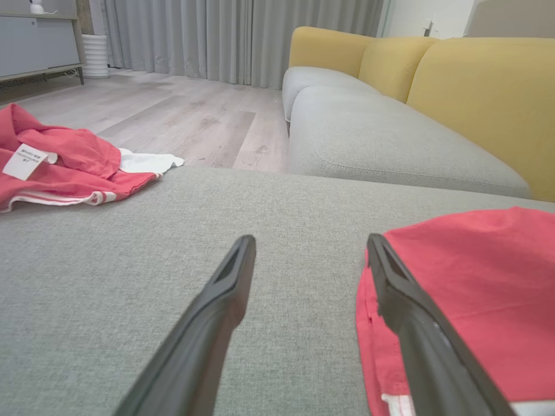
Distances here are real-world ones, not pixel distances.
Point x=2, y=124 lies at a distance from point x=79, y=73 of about 279.5 centimeters.
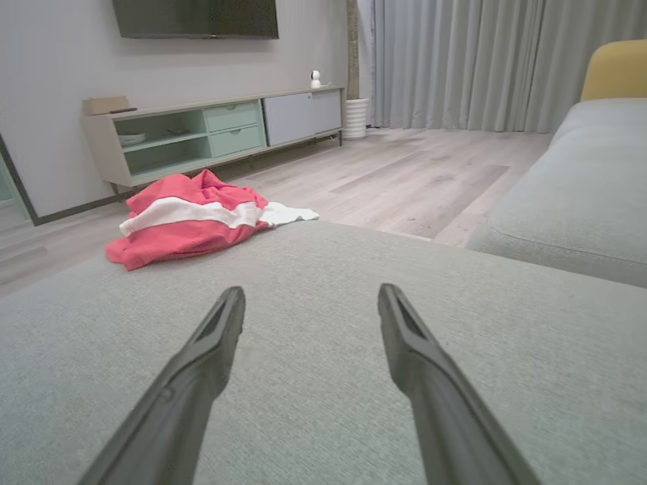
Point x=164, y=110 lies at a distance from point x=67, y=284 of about 177.3 centimeters.
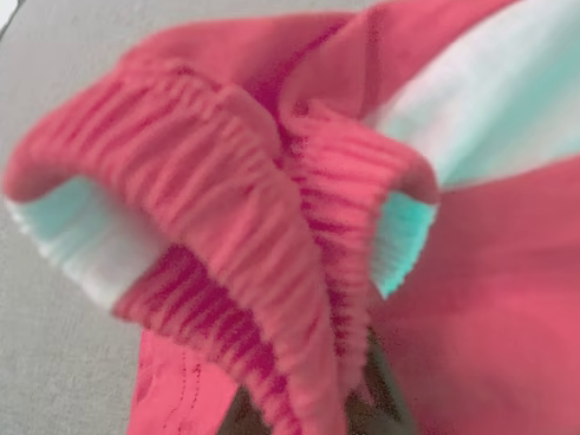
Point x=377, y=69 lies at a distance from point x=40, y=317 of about 20.1 centimeters.
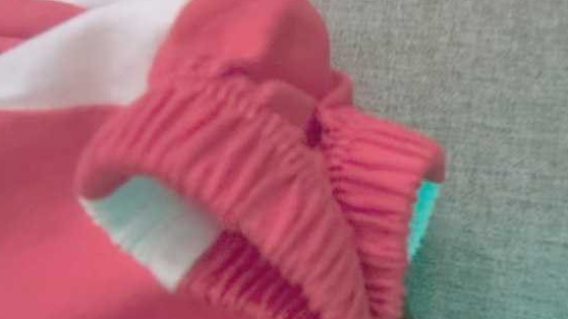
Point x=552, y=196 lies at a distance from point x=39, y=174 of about 11.1 centimeters.
